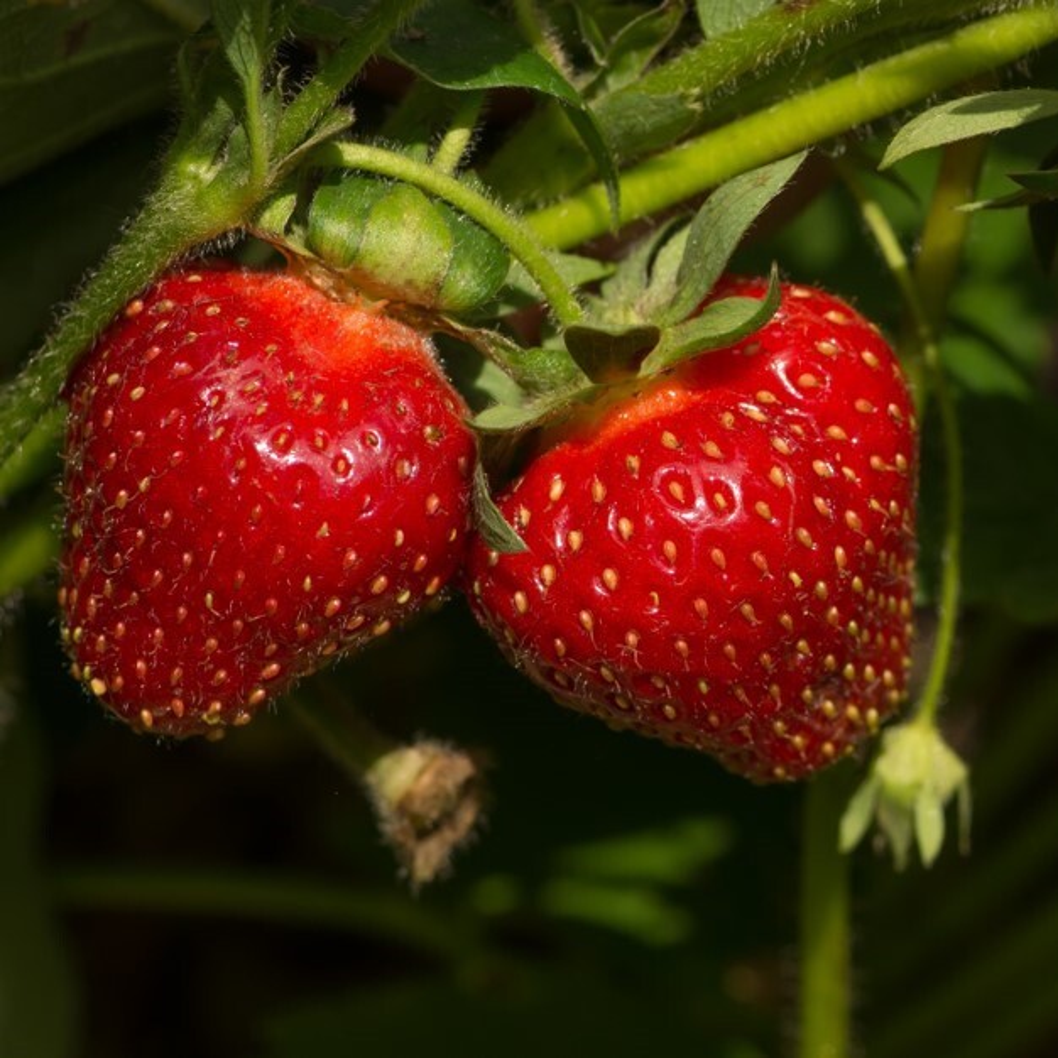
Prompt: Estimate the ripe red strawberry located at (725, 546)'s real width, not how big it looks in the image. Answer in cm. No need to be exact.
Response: 3 centimetres

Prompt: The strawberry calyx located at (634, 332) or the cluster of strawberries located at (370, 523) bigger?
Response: the cluster of strawberries

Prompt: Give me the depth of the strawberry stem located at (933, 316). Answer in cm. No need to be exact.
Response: 22 centimetres

